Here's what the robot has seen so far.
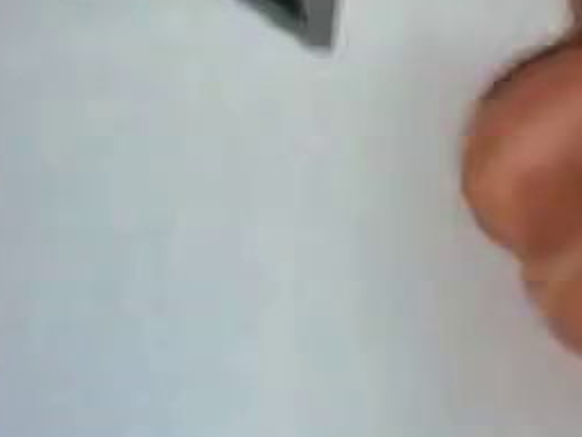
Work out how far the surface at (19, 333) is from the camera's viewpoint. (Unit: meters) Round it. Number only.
0.15

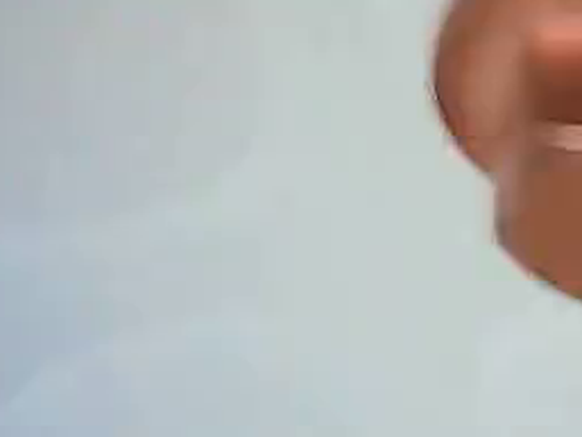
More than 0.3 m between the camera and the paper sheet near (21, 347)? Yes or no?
No

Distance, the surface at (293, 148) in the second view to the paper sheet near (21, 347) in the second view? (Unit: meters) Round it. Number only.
0.08

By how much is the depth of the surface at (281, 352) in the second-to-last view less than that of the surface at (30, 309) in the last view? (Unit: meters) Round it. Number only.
0.09

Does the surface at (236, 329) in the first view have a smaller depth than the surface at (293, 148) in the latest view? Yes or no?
Yes

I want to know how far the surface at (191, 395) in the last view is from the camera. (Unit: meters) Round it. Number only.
0.24

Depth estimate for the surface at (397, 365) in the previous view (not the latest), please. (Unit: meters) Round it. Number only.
0.15

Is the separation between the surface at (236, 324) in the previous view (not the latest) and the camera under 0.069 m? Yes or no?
No

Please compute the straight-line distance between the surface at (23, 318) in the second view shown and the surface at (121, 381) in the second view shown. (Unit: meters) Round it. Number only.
0.03

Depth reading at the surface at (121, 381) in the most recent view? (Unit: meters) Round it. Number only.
0.24

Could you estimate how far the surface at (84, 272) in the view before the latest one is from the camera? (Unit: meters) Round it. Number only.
0.15

